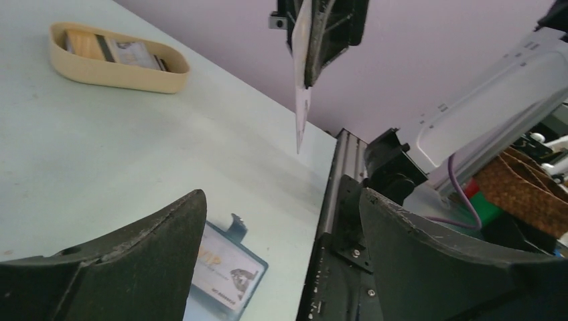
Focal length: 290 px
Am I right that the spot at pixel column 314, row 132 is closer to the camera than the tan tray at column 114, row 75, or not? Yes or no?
no
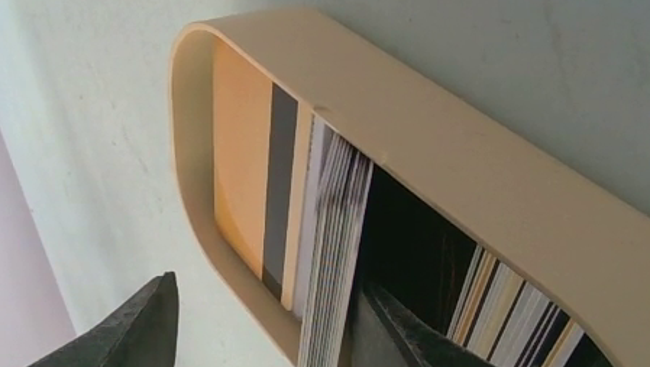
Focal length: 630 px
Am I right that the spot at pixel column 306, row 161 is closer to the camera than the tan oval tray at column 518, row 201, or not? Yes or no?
no
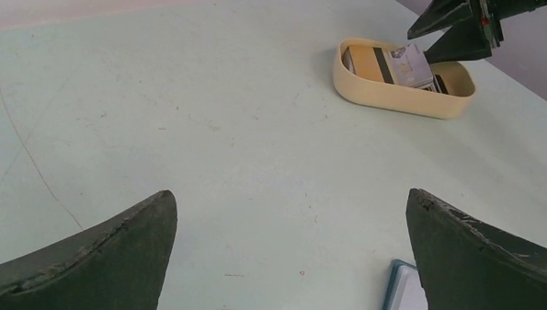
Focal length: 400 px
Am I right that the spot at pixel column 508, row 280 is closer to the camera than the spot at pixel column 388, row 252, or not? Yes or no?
yes
